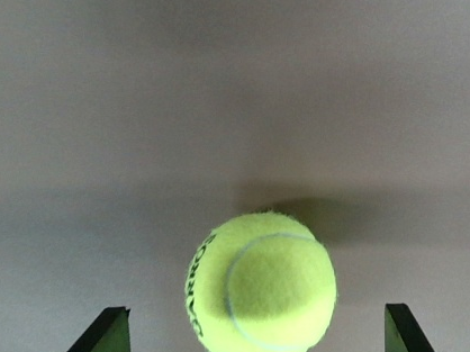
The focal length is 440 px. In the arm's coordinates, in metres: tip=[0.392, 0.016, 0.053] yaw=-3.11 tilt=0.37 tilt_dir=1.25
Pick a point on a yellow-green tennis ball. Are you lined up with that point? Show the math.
Yellow-green tennis ball: pixel (262, 279)
Where the gripper would land: (257, 310)
Error right in the image ≈ 0.001 m
Error up in the image ≈ 0.008 m
Image right, in the arm's axes = (cos(yaw), sin(yaw)) = (cos(-3.11), sin(-3.11)) = (-1.000, -0.032)
Image up, in the arm's axes = (-sin(yaw), cos(yaw)) = (0.032, -1.000)
Move = error right × image right + error up × image up = 0.001 × (-1.000, -0.032) + 0.008 × (0.032, -1.000) = (-0.001, -0.008) m
Target = tip + move = (0.392, 0.016) + (-0.001, -0.008) = (0.391, 0.008) m
Distance to move = √((-0.001)² + (-0.008)²) = 0.008 m
Lined up (within 0.02 m)? 0.008 < 0.02, so yes
